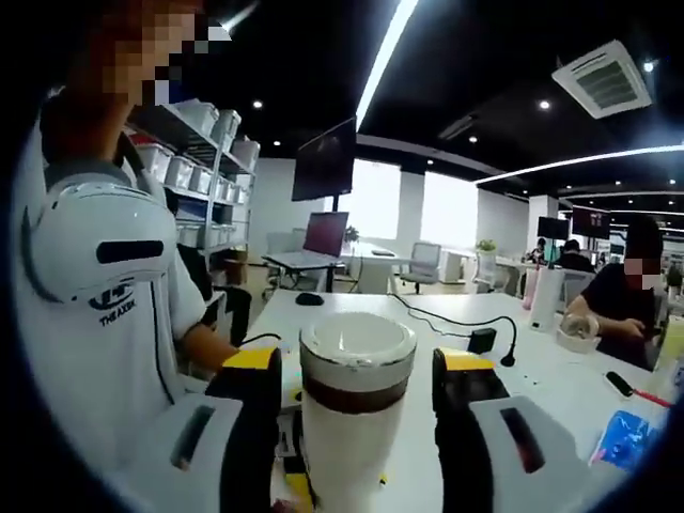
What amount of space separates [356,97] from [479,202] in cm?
416.8

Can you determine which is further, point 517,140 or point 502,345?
point 517,140

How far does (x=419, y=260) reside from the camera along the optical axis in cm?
332.8

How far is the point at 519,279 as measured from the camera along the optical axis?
2940 mm

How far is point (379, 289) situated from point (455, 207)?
3.70 metres

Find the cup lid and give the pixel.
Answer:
[357, 353]

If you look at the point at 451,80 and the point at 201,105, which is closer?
the point at 201,105

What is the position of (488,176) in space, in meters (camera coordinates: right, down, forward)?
(3.580, -1.943, 4.994)

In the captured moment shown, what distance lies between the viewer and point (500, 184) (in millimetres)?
5061

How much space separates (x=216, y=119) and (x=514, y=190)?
687.8 cm

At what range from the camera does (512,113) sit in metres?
2.24

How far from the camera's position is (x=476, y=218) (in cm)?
534.8

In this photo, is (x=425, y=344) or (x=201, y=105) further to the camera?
(x=201, y=105)

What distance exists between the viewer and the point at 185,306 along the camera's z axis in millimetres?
330

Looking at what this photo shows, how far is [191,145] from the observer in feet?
5.40

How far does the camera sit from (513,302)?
0.89 metres

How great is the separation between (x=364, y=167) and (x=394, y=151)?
2.800 ft

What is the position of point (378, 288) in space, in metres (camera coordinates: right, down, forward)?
(0.312, 0.477, 2.794)
